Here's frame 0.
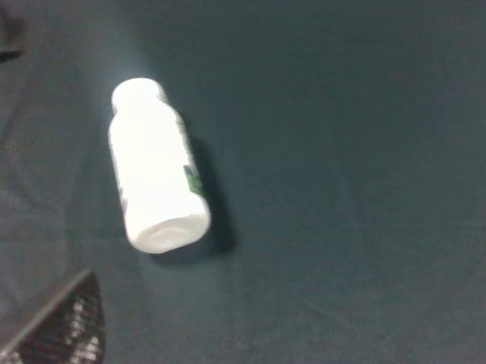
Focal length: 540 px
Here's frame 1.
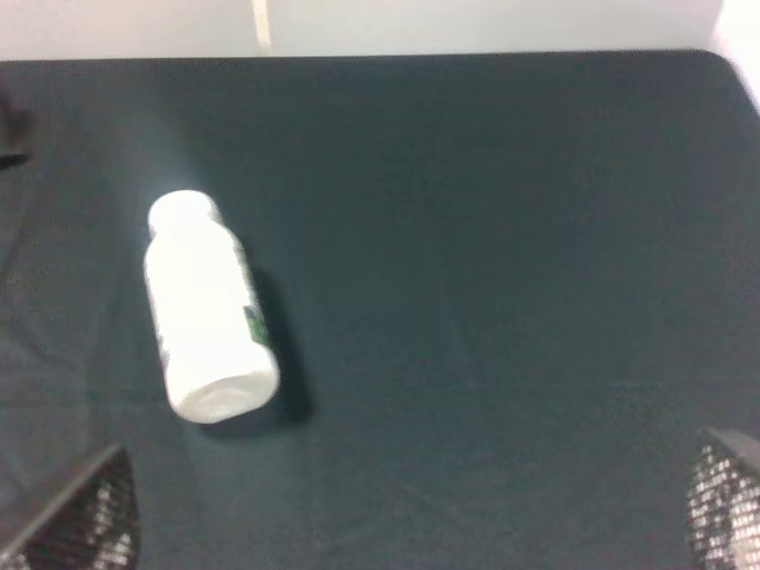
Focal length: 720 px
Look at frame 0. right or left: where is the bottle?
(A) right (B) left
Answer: (B)
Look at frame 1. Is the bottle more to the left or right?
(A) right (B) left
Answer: (B)
